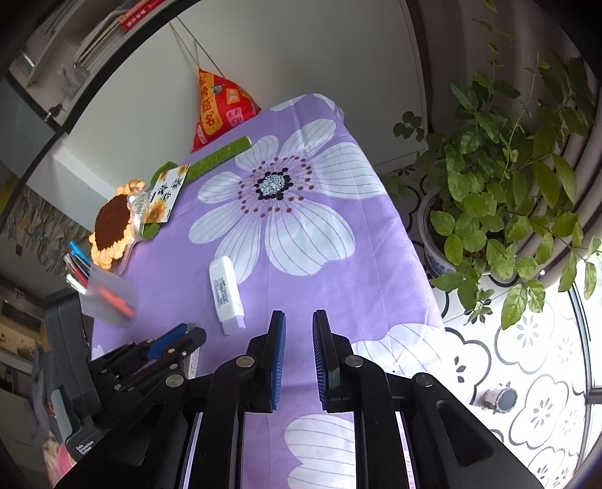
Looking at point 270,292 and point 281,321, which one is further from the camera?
point 270,292

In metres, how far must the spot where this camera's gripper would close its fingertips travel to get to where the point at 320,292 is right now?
0.062

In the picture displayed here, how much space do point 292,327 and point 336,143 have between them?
0.706 ft

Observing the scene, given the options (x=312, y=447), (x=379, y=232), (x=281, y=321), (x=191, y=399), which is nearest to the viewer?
(x=191, y=399)

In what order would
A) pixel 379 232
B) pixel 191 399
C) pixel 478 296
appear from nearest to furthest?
pixel 191 399 → pixel 379 232 → pixel 478 296

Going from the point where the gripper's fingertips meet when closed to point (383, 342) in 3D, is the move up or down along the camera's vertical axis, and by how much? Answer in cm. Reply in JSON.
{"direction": "down", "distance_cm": 2.5}

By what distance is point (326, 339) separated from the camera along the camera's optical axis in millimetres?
97

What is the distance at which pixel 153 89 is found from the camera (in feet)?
1.305

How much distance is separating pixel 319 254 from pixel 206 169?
26.1cm

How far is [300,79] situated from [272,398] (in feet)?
2.180

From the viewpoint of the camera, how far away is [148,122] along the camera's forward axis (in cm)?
47.4

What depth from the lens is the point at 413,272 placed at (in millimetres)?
163

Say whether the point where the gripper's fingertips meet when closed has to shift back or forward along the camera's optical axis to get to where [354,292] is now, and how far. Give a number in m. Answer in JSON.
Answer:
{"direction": "forward", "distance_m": 0.048}

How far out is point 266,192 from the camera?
0.269 metres

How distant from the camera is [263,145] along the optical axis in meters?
0.319

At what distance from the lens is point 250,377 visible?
7.2cm

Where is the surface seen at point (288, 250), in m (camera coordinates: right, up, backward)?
(-0.010, 0.006, -0.220)

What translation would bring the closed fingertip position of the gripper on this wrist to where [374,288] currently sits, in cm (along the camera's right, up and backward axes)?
(5.7, 1.2, -4.2)

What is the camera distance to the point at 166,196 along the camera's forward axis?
32.9 cm

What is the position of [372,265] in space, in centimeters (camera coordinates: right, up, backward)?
(5.9, -0.7, -18.0)

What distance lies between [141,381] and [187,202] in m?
0.285

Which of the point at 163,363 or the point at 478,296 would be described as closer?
the point at 163,363

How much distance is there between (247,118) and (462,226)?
461 mm

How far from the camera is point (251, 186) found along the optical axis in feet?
0.927

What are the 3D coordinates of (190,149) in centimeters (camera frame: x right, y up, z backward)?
(-33.1, 32.7, -59.6)

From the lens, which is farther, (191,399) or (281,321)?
(281,321)

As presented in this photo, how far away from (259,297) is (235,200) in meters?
0.143
